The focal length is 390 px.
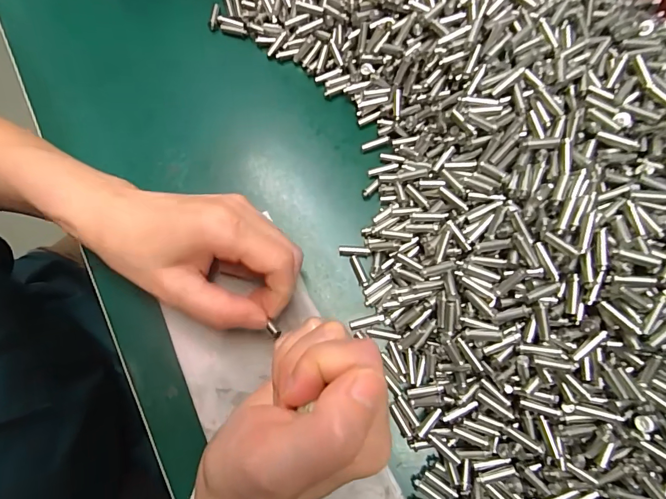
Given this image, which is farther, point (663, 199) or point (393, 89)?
point (393, 89)

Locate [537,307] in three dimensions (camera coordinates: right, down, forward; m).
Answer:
(0.105, 0.030, 0.200)

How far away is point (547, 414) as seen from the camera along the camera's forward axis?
20.2 centimetres

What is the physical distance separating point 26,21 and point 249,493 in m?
0.412

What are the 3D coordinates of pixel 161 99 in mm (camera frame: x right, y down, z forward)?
(-176, -154, 400)

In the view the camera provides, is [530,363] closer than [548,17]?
Yes

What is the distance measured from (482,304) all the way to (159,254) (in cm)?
17.1

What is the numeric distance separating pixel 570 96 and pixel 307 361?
22.1 cm

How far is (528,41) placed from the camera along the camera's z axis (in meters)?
0.235

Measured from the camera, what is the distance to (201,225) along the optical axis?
188mm

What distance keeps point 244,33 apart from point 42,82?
0.696 ft

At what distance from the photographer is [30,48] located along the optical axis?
0.344 meters

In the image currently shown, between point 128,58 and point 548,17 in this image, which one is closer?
point 548,17

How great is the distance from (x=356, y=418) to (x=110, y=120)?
404 mm

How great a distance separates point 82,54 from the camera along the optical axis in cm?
36.1

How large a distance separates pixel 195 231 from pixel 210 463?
0.329 ft

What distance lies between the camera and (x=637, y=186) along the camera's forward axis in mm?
202

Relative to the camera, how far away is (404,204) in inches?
9.86

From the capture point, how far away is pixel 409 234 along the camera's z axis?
0.242 m

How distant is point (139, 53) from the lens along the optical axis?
0.373 metres

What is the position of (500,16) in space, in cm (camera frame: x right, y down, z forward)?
(10.3, -14.4, 24.0)

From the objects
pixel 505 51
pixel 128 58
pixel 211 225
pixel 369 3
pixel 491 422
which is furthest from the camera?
pixel 128 58

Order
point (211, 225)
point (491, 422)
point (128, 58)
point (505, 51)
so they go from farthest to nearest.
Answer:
point (128, 58) > point (505, 51) > point (491, 422) > point (211, 225)
